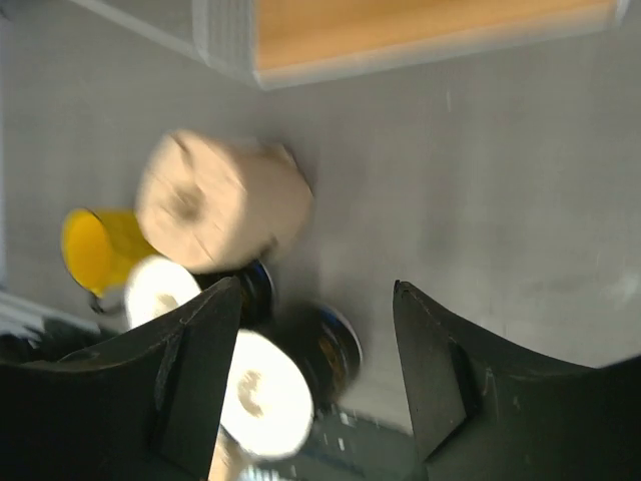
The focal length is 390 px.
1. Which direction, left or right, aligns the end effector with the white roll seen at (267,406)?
left
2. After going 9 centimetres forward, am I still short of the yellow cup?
yes
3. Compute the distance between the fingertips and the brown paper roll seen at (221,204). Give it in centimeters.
18 centimetres
